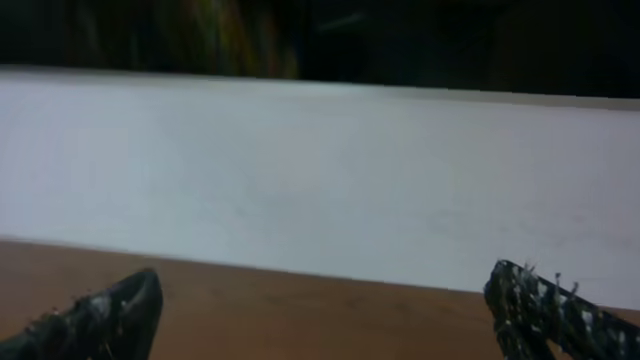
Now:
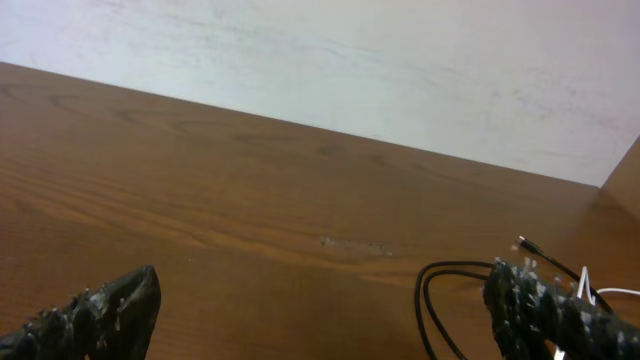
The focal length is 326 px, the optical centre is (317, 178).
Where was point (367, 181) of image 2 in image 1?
[392, 332]
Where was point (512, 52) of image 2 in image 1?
[505, 193]
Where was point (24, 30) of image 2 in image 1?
[93, 215]
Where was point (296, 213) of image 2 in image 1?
out of view
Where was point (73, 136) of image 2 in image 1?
hidden
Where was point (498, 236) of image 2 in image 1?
out of view
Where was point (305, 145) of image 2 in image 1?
[329, 297]
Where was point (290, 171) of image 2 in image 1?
[316, 328]
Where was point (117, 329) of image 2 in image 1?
on the gripper
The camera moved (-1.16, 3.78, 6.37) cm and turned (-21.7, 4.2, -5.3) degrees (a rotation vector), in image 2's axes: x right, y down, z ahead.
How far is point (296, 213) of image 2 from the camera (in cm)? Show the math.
Match in image 1: out of view, so can't triangulate
Depth by eye ~ 38.9 cm
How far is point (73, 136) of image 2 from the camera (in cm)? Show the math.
Match in image 1: hidden, so can't triangulate
Depth by eye ~ 43.3 cm
